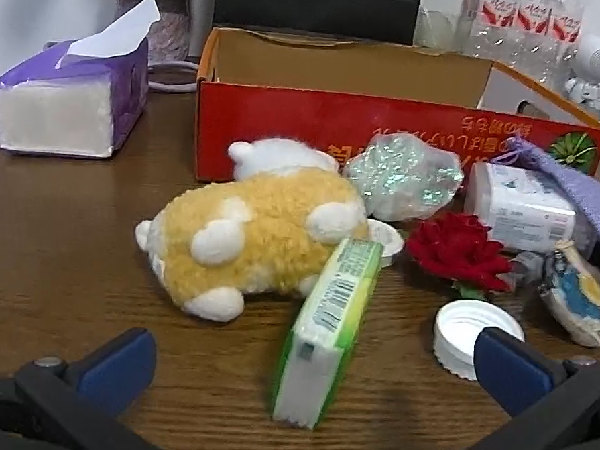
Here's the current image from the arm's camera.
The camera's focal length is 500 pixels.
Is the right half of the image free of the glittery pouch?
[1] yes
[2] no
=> 2
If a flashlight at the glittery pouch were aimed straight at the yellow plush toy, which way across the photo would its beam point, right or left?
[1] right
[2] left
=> 2
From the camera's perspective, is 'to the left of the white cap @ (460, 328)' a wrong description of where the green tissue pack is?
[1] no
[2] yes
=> 1
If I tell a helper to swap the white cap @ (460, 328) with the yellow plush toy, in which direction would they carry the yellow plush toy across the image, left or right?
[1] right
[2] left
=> 1
